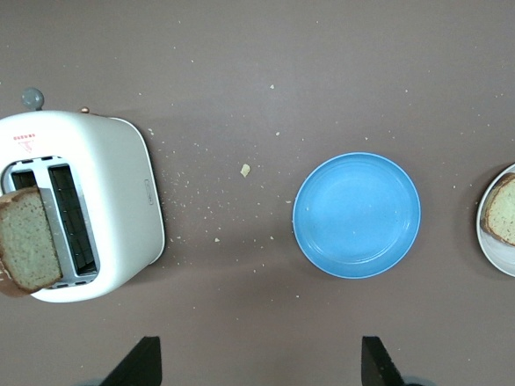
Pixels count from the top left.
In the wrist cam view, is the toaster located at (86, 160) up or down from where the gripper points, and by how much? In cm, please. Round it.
up: 10
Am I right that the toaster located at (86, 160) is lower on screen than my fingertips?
no
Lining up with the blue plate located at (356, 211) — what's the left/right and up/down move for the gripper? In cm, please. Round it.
right: 13, up: 3
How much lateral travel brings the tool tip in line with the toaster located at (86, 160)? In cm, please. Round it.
left: 21
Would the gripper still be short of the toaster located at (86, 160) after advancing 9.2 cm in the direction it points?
yes
